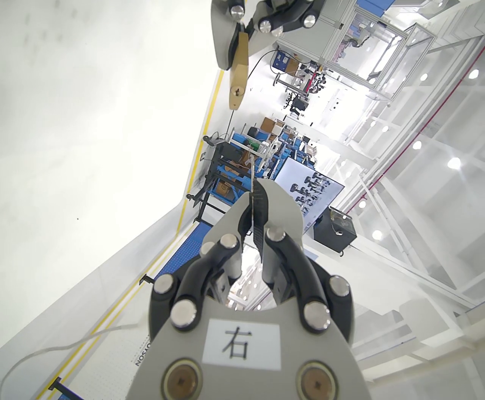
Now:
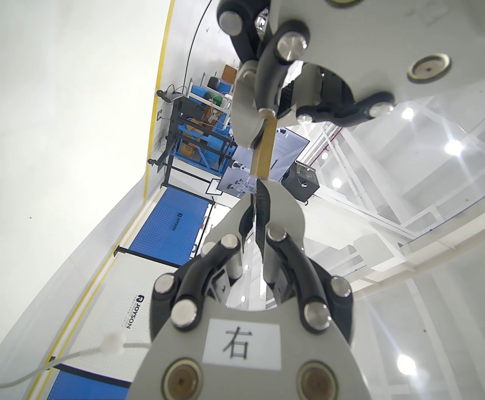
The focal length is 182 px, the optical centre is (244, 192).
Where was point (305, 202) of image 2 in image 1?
[340, 253]
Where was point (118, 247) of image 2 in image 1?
[145, 275]
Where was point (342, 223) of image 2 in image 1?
[385, 283]
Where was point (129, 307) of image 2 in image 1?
[142, 342]
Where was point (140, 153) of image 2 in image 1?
[178, 181]
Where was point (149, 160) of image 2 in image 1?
[188, 195]
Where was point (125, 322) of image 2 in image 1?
[135, 358]
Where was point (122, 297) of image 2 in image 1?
[137, 329]
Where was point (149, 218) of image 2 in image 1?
[178, 251]
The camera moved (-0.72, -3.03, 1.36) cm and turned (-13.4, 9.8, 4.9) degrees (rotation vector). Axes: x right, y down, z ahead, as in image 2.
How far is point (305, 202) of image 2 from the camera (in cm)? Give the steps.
Match in image 1: (340, 253)
Lens distortion: small
With the camera's turn undone = (340, 253) rotated by (13.4, -9.8, -4.9) degrees = (303, 200)
Shift in x = 303 - 305 = -2 px, too small to triangulate
Depth by eye ≈ 329.5 cm
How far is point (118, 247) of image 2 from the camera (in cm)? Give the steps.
Match in image 1: (145, 275)
Lens distortion: too large to triangulate
Depth by eye ≈ 270.5 cm
